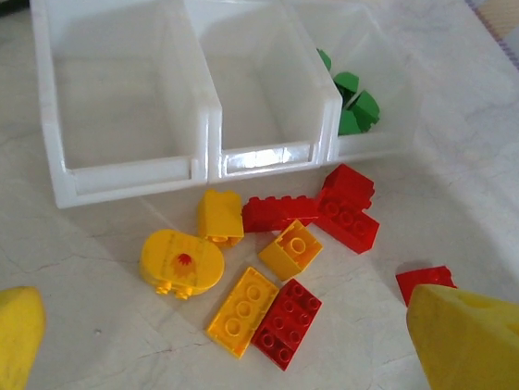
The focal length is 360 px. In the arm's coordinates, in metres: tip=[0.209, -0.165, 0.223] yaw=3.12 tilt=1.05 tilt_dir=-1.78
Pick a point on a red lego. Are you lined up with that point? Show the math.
Red lego: at (438, 274)
Where the gripper would land if lowered vertically: (135, 365)
Offset right in the image ≈ 0.269 m
Offset up in the image ≈ 0.078 m
Image right, in the arm's axes = (cos(yaw), sin(yaw)) = (cos(3.12), sin(3.12)) = (-1.000, 0.022)
Image up, in the arm's axes = (-sin(yaw), cos(yaw)) = (-0.022, -1.000)
Move = offset right × image right + offset up × image up = 0.269 × (-1.000, 0.022) + 0.078 × (-0.022, -1.000) = (-0.271, -0.072) m
Target = tip + move = (0.209, -0.165) + (-0.271, -0.072) = (-0.062, -0.237) m
Distance to move = √((-0.271)² + (-0.072)²) = 0.280 m
Lined up (within 0.02 m)? 0.280 ≥ 0.02, so no
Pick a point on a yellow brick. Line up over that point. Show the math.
Yellow brick: at (237, 320)
Where the gripper would land if lowered vertically: (135, 365)
Offset right in the image ≈ 0.072 m
Offset up in the image ≈ 0.032 m
Image right, in the arm's axes = (cos(yaw), sin(yaw)) = (cos(3.12), sin(3.12)) = (-1.000, 0.022)
Image up, in the arm's axes = (-sin(yaw), cos(yaw)) = (-0.022, -1.000)
Move = offset right × image right + offset up × image up = 0.072 × (-1.000, 0.022) + 0.032 × (-0.022, -1.000) = (-0.073, -0.030) m
Target = tip + move = (0.209, -0.165) + (-0.073, -0.030) = (0.136, -0.195) m
Distance to move = √((-0.073)² + (-0.030)²) = 0.079 m
Lined up already (within 0.02 m)? 0.079 ≥ 0.02, so no
